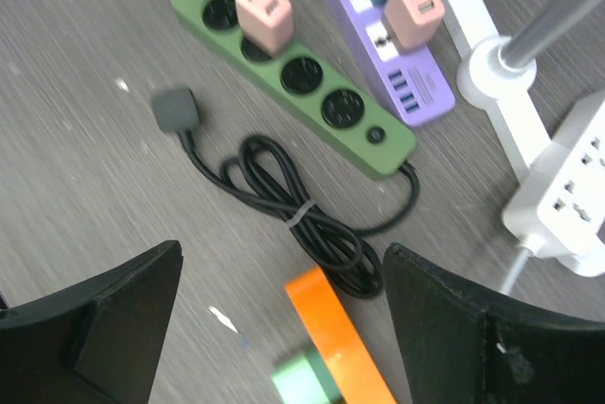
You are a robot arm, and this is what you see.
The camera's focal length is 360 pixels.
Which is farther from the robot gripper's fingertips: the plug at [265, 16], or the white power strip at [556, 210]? the white power strip
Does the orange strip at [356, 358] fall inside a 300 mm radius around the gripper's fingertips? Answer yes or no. yes
